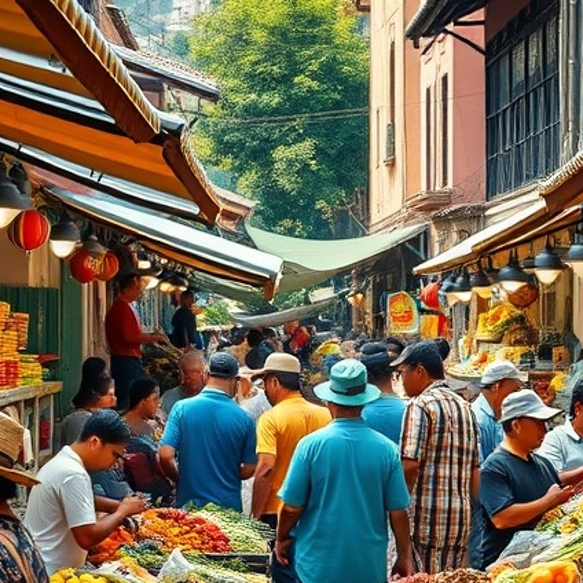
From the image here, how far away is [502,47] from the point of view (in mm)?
32813

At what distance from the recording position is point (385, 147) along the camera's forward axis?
4799 centimetres

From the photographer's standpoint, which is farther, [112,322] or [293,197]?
[293,197]

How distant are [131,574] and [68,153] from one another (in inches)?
94.7

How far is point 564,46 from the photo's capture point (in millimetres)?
24667

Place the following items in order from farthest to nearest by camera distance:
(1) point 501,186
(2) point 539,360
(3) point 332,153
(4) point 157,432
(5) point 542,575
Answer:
(3) point 332,153, (1) point 501,186, (2) point 539,360, (4) point 157,432, (5) point 542,575

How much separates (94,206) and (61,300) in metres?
5.27

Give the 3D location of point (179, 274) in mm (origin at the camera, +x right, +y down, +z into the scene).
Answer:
(-1808, -273, 28369)

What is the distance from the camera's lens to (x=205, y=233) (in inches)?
972

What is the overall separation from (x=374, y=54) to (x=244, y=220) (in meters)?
13.3

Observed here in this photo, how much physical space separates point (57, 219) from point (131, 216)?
1407 mm

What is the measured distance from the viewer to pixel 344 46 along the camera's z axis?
58354 millimetres

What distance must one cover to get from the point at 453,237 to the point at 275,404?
24.8 m

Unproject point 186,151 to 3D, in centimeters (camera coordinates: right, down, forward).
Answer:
(-49, -66, 828)

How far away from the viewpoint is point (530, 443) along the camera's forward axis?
10089 millimetres

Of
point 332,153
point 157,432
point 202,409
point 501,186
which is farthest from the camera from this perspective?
point 332,153

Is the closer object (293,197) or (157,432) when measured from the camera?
(157,432)

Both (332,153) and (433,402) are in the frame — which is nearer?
(433,402)

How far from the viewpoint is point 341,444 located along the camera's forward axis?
9.97m

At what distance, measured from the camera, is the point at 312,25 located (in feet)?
192

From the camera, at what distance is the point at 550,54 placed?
28.0 metres

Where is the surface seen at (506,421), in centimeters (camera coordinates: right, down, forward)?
(124, 75, 994)

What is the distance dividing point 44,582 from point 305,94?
53515mm
